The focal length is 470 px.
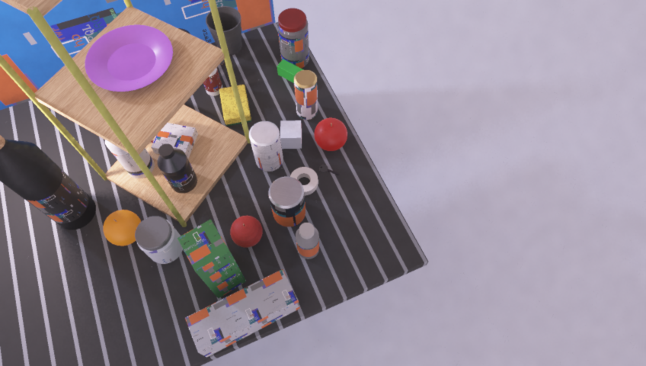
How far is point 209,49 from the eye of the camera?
2.872 feet

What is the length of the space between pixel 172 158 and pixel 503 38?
5.866 feet

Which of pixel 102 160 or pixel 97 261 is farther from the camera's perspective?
pixel 102 160

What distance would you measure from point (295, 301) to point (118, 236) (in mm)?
399

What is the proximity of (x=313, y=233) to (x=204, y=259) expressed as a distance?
0.222 metres

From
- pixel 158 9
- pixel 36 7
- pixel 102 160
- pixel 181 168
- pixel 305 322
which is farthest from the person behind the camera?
pixel 305 322

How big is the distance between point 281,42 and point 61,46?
0.691 m

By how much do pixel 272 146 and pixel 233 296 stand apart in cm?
32.8

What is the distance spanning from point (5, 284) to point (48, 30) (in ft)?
2.325

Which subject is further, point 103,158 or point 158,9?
point 158,9

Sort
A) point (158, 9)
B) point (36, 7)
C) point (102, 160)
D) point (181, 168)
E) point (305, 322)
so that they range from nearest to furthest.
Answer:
point (36, 7) < point (181, 168) < point (102, 160) < point (158, 9) < point (305, 322)

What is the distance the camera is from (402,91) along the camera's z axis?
6.729 ft

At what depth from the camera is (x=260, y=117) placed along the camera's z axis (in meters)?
1.189

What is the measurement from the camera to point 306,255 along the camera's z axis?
100.0cm

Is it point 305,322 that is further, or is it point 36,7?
point 305,322

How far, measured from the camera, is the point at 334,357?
5.095 ft

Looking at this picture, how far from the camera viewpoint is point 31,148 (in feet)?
2.815

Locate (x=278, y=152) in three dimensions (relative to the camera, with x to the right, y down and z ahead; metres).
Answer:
(-0.101, -0.068, 1.065)

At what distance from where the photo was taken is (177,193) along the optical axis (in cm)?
107.7

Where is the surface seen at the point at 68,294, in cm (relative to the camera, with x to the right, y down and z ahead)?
(-53.4, 23.5, 98.5)

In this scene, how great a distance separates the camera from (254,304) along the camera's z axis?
903 mm

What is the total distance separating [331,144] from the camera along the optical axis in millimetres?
1092

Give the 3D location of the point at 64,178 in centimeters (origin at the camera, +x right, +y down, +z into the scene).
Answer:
(-52.0, -0.8, 94.3)
